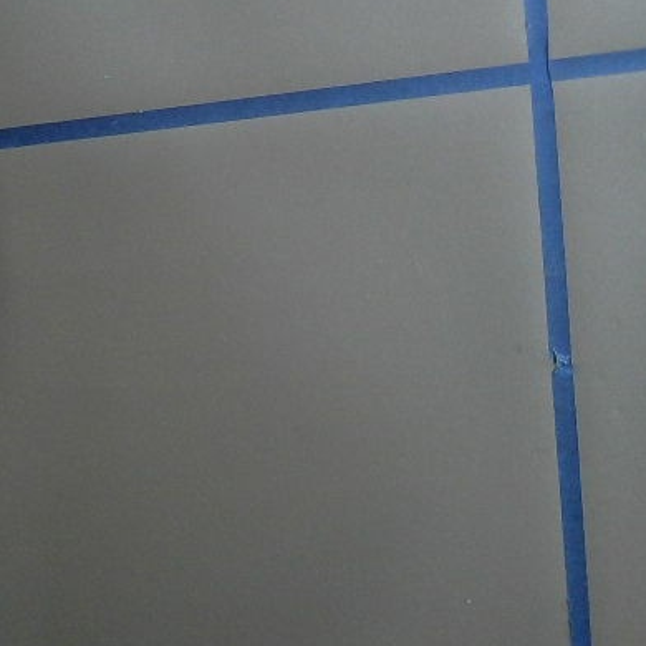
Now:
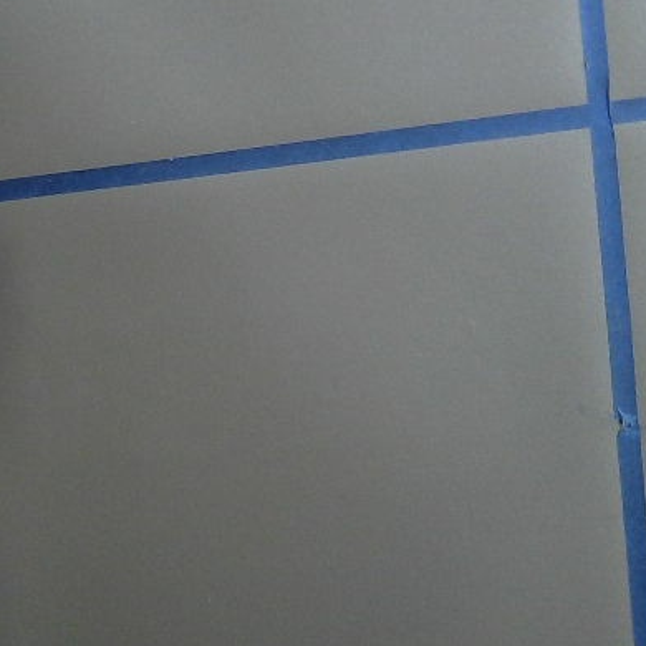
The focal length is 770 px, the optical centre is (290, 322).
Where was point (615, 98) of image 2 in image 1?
[554, 57]
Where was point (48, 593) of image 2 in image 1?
[27, 517]
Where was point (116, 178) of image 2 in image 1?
[90, 129]
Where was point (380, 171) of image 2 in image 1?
[335, 124]
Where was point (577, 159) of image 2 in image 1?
[518, 115]
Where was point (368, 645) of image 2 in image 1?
[320, 566]
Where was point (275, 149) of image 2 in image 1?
[238, 104]
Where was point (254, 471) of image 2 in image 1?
[216, 404]
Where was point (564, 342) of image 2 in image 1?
[503, 286]
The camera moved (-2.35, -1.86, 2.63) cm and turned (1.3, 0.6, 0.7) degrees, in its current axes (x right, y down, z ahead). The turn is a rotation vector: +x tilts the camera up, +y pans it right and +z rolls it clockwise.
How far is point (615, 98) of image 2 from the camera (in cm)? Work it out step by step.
Match in image 1: (554, 57)
Lens distortion: small
Corrected for the turn = (554, 57) rotated by (-1.3, -0.6, -0.7) degrees = (540, 74)
Shift in x = 540 - 615 = -75 px
Pixels from centre = 540 - 290 = 250 px
Depth = (focal length * move right - pixels from centre * move ahead) / shift = (770 * (-2.35) - 250 * 2.63) / (-75) = (-1809.5 - 657.5) / (-75) = -2467 / (-75) = 32.9 cm
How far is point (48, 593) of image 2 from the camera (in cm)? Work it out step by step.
Match in image 1: (27, 517)
Lens distortion: small
Corrected for the turn = (27, 517) rotated by (-1.3, -0.6, -0.7) degrees = (19, 540)
Shift in y = 540 - 593 = -53 px
Pixels from centre = 540 - 322 = 218 px
Depth = (focal length * move down - pixels from centre * move ahead) / shift = (770 * (-1.86) - 218 * 2.63) / (-53) = (-1432.2 - 573.34) / (-53) = -2005.54 / (-53) = 37.8 cm
